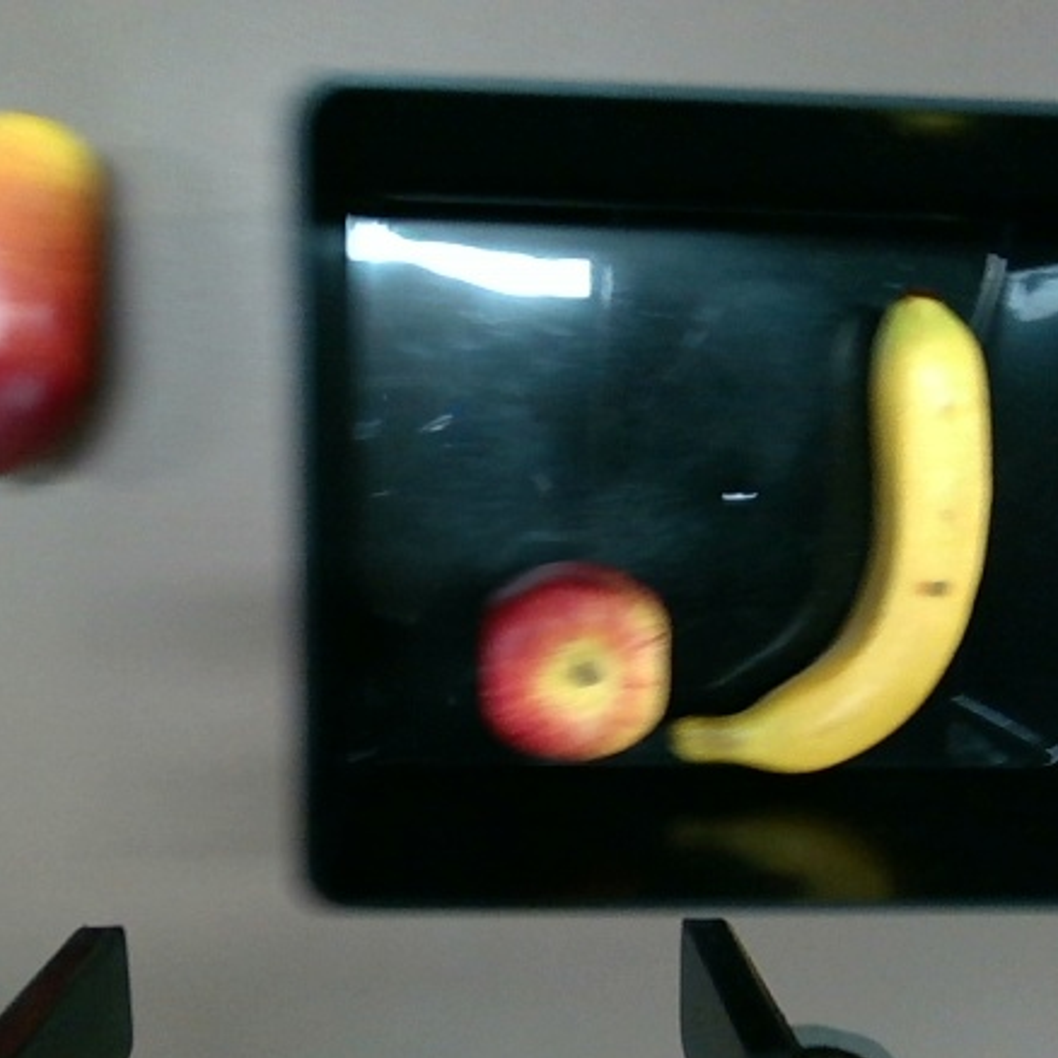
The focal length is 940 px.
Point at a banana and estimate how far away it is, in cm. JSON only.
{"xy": [882, 665], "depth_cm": 35.4}
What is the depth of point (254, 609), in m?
0.376
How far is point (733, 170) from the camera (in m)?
0.310
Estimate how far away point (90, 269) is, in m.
0.317
